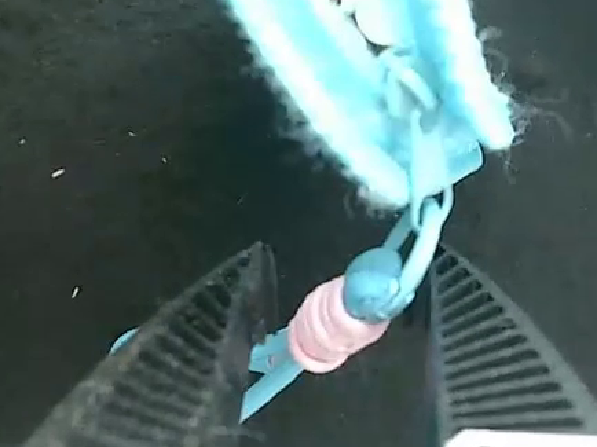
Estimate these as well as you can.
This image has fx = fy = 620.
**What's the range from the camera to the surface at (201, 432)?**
0.091 m from the camera.

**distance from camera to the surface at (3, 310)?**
The camera is 0.201 m from the surface at (3, 310).

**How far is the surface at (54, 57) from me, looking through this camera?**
Somewhere near 0.224 m.

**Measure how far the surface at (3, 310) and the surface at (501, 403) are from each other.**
It comes to 0.163 m.

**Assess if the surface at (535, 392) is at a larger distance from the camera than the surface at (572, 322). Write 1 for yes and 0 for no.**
0

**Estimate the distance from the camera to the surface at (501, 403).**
Estimated at 0.091 m.

